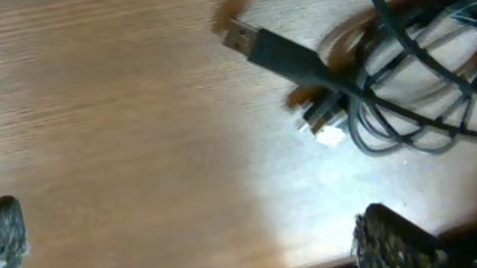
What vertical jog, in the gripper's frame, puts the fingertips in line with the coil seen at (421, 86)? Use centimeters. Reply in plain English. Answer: The TCP, moving up or down in the tool frame to center on the coil seen at (421, 86), needs to go 3.6 cm down.
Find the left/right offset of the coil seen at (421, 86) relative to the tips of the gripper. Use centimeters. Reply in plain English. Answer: In the left-right direction, the coil seen at (421, 86) is displaced from the claw by 12.2 cm to the right.
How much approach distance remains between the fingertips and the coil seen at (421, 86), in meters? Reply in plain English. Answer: Counting only the direction the gripper points, the coil seen at (421, 86) is ahead of the jaw tips by 0.134 m.
